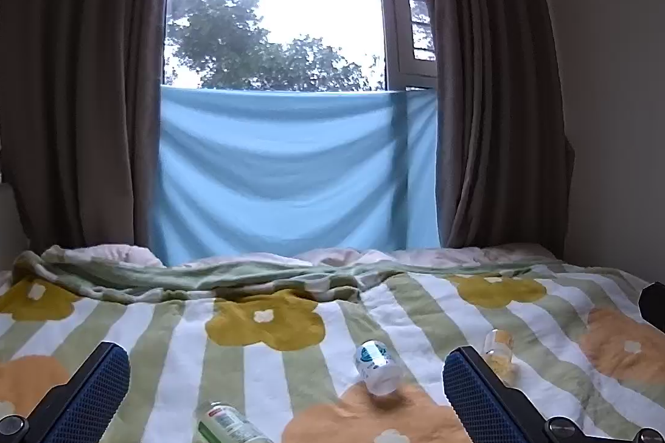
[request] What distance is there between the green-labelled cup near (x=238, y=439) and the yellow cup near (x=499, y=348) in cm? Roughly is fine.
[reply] Roughly 44 centimetres
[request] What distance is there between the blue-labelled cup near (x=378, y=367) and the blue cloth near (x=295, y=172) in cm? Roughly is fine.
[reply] Roughly 93 centimetres
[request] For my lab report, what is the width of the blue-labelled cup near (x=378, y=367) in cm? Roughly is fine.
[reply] Roughly 6 centimetres
